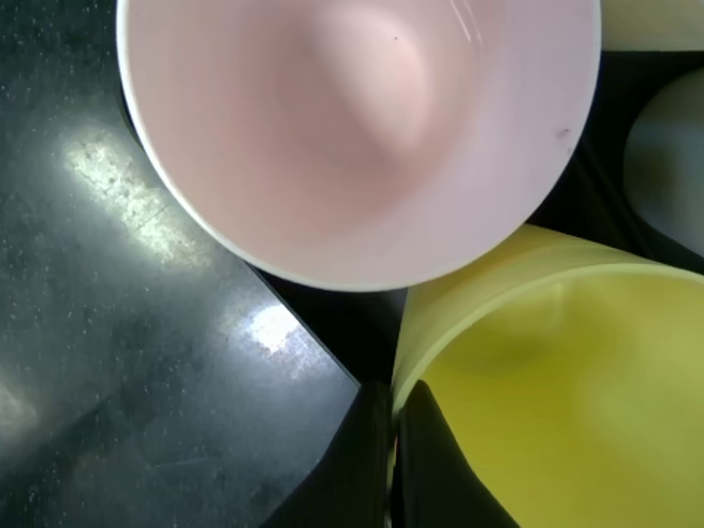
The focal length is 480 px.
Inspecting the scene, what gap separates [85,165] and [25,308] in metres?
0.057

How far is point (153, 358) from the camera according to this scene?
182 mm

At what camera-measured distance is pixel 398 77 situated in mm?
142

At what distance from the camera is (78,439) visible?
187 mm

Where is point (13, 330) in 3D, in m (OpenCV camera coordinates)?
(-0.121, 0.024, 0.174)

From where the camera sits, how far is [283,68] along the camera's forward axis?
0.131 meters

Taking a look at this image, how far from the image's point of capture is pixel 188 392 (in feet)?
0.612

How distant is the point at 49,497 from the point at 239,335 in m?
0.104

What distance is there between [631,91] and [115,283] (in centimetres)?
19.2

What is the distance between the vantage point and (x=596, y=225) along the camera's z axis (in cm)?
16.9

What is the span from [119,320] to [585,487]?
0.161 meters

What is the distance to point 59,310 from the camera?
0.174 metres

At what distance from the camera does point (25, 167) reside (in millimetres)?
160

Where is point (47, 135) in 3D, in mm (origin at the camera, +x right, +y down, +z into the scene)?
(-99, -42, 158)

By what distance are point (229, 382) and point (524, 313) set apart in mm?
114

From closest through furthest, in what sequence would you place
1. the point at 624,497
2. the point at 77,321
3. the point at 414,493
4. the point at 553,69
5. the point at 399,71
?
the point at 414,493
the point at 553,69
the point at 624,497
the point at 399,71
the point at 77,321

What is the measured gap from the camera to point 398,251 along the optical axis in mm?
91

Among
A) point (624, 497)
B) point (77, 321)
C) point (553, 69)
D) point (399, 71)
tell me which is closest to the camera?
point (553, 69)

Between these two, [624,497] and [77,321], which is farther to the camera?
[77,321]

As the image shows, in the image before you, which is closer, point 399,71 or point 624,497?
point 624,497

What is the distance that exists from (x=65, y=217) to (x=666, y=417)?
19.3 cm

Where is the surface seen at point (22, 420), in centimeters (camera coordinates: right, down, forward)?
(-12.5, 5.9, 18.4)

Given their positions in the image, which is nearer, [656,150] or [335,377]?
[656,150]
